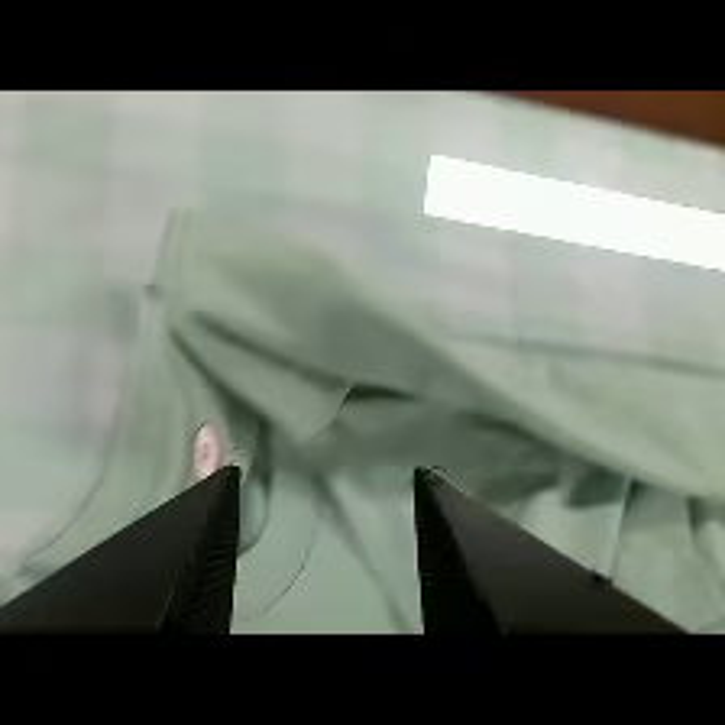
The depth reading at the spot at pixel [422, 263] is 37.2 cm.
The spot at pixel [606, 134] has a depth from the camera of 44.0 cm.
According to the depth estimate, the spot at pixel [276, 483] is 31.9 cm from the camera.
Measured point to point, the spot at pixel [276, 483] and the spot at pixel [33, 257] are 13.7 cm apart.
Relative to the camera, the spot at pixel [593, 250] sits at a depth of 40.8 cm.
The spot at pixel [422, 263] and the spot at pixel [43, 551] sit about 20.9 cm from each other.
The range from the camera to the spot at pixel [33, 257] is 32.0 cm.
